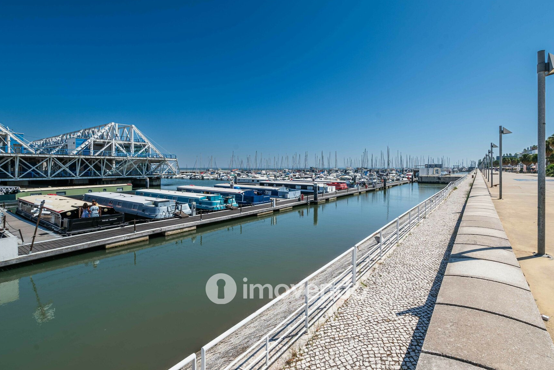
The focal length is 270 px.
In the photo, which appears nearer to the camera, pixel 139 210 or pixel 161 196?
pixel 139 210

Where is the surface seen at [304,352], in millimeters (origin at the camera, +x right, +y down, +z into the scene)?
(484, 2879, 4755)

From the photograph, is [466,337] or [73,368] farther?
[73,368]

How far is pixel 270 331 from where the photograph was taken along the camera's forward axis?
4413mm

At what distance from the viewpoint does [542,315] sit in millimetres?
4676

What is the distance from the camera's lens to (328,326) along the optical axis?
18.0 ft

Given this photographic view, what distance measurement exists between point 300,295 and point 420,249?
207 inches

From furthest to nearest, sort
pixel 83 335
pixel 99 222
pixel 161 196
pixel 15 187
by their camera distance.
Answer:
pixel 15 187, pixel 161 196, pixel 99 222, pixel 83 335

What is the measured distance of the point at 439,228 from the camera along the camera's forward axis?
1360cm

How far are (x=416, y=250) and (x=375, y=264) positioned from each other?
2387mm

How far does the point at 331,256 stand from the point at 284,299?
20.6 ft

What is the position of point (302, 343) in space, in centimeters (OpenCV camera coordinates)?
(46, 284, 495)

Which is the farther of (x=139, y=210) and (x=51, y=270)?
(x=139, y=210)

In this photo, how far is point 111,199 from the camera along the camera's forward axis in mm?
26155

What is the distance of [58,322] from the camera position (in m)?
8.98

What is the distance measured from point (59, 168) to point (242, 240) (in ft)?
176

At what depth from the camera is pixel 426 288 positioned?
6825 millimetres

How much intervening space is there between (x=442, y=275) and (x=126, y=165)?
69474 mm

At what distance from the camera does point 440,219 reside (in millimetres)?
16010

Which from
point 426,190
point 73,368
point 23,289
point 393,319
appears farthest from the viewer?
point 426,190

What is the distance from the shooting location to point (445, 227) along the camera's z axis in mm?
13666

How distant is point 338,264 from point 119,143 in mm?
69695

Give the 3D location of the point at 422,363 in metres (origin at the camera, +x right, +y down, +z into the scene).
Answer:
(1.78, 2.17, 3.30)
